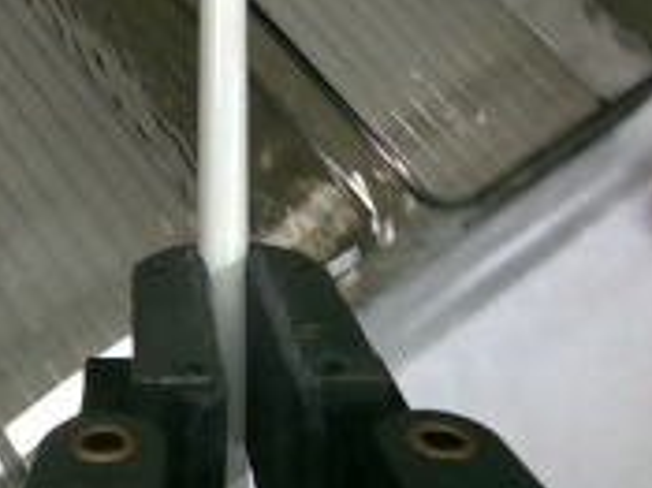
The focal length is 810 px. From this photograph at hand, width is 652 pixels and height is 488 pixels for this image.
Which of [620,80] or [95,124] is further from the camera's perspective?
[620,80]

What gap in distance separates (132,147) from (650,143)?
0.658 ft

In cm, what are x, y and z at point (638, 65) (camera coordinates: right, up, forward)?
(11.0, 6.5, 32.3)

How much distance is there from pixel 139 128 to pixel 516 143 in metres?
0.141

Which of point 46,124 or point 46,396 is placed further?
point 46,124

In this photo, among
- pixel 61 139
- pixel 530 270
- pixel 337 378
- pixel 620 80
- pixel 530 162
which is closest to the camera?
pixel 337 378

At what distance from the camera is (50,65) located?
276 mm

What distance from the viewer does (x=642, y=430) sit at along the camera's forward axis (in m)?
0.285

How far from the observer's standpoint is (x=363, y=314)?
0.273m

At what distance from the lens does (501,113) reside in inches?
12.85

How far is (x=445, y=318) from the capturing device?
0.924 feet

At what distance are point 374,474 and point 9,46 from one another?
0.821 feet

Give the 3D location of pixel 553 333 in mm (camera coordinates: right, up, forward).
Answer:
(73, -30, 292)

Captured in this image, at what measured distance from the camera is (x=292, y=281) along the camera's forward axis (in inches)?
3.79

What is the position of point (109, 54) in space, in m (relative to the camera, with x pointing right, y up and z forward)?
(-0.072, 0.063, 0.261)

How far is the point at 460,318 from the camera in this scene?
0.930ft

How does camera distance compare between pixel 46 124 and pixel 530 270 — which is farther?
pixel 530 270

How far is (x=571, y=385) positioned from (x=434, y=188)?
8.0cm

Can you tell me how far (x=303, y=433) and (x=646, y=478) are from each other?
0.230m

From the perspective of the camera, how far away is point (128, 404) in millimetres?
80

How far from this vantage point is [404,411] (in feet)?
0.256

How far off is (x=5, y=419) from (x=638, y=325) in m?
0.214

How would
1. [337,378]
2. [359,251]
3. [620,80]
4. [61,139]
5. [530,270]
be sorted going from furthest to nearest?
[620,80] > [530,270] > [61,139] > [359,251] > [337,378]
